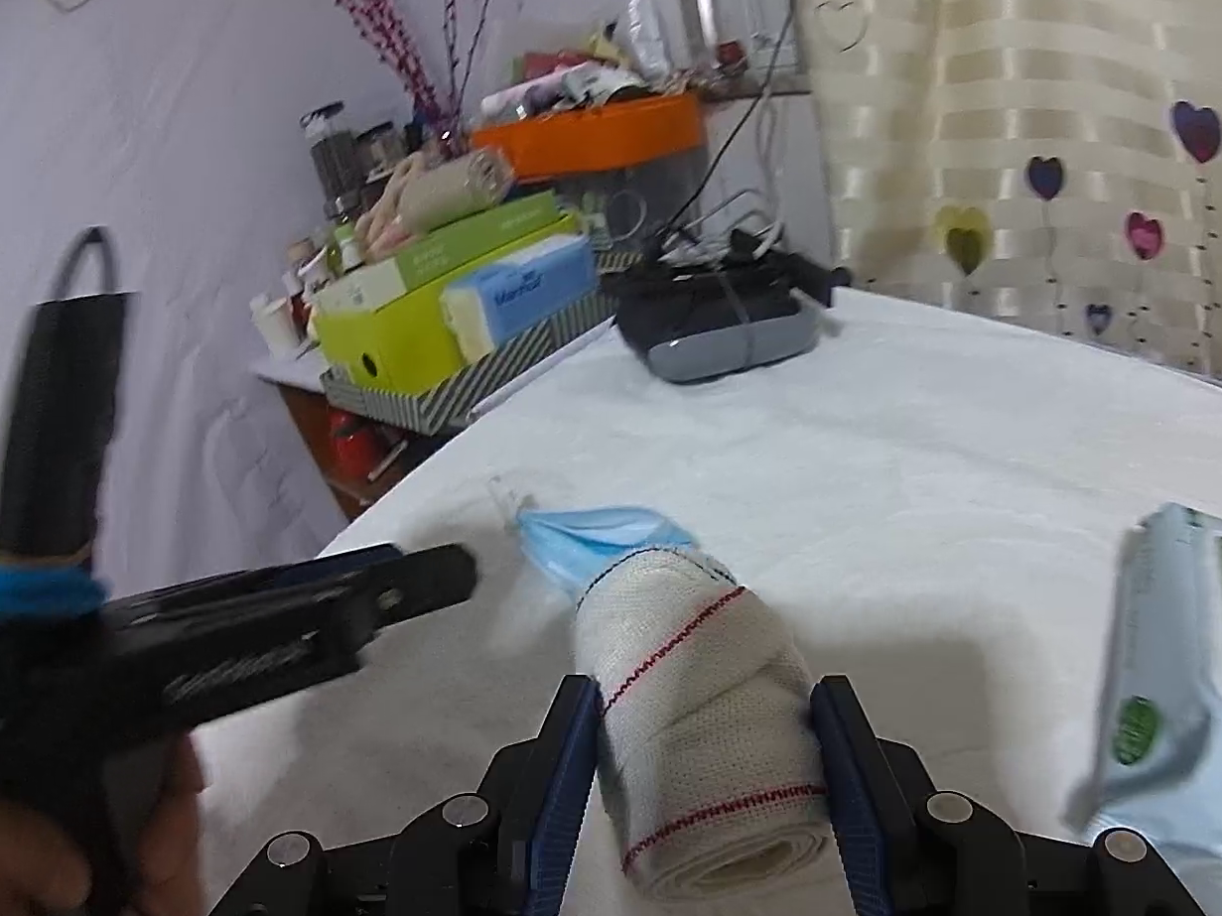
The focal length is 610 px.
Edge to edge, how wide is the white cloth @ (711, 775) in metres? Answer in a sentence.
The breadth of the white cloth @ (711, 775) is about 0.039 metres.
If I'm looking through this camera, how far away is the white cloth @ (711, 775) in metres? Answer in a sentence.
The distance from the camera to the white cloth @ (711, 775) is 0.099 metres.
